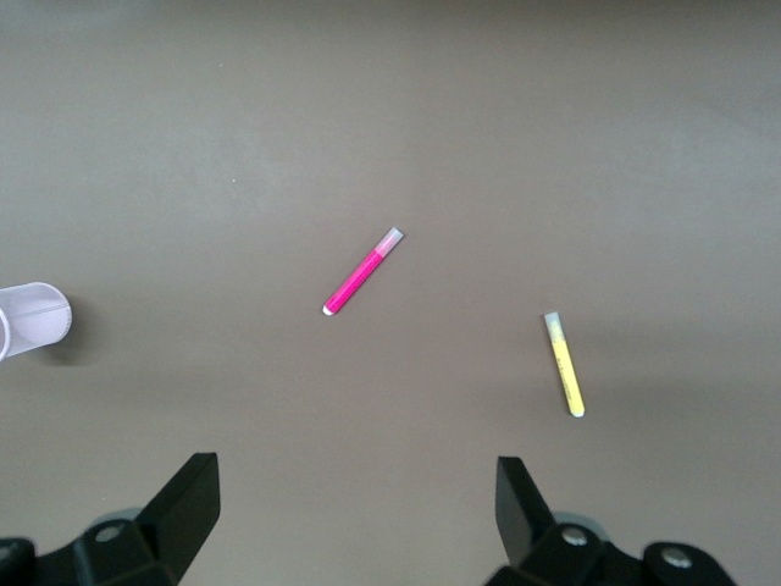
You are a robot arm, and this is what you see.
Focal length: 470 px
Operator: Wrist camera view: which way, up or down, to aim the gripper at the magenta pen near <392, 238>?
Robot: Up
Operator: how far the yellow pen near <552, 318> from gripper fingers
Robot: 44.8cm
Operator: In the direction the gripper is pointing, how far off is the magenta pen near <392, 238>?
Robot: 41.0cm
Operator: Horizontal alignment with the magenta pen near <392, 238> requires moving which way, left or right?
Robot: Right
